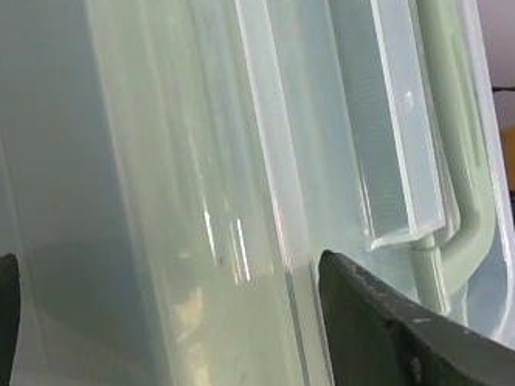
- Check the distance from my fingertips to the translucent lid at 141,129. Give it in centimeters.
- 3.9 cm, roughly.
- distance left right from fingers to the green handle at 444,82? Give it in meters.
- From here, 0.092 m to the right.
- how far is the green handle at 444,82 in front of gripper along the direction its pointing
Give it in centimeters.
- 8.0 cm or so.
